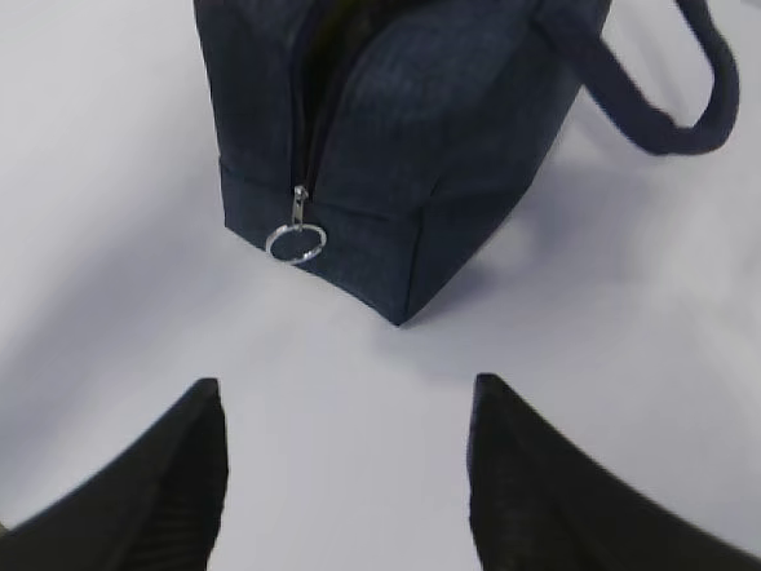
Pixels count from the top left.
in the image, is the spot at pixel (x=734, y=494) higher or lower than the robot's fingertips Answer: Lower
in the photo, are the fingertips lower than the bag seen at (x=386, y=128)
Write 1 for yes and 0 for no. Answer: 1
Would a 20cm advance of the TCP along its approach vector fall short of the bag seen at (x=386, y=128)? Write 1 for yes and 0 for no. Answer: 0
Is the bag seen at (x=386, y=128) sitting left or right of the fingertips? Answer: Right
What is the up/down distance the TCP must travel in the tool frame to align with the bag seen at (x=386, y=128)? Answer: Up by 3.1cm
